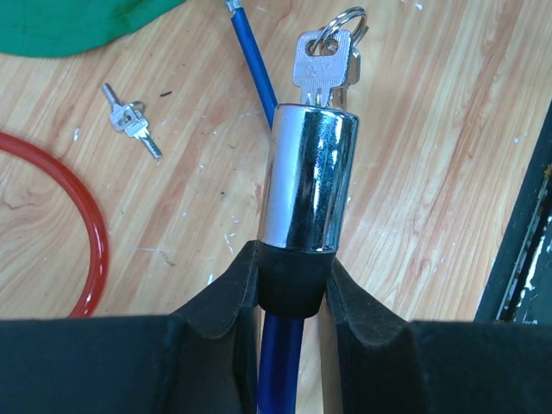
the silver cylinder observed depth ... 10 cm
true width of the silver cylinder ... 2 cm
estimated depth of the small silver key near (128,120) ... 28 cm
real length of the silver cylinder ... 4 cm
